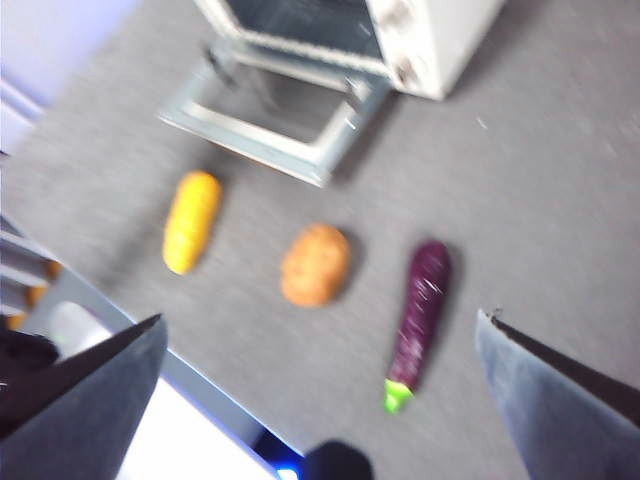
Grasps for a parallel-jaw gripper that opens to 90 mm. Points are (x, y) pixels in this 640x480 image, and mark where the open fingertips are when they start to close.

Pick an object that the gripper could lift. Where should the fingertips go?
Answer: [[398, 283], [458, 296]]

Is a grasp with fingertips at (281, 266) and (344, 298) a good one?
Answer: Yes

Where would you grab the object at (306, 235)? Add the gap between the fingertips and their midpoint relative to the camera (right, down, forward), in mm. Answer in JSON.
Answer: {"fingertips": [[286, 256], [359, 268]], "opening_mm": 88, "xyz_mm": [-7, 25, 488]}

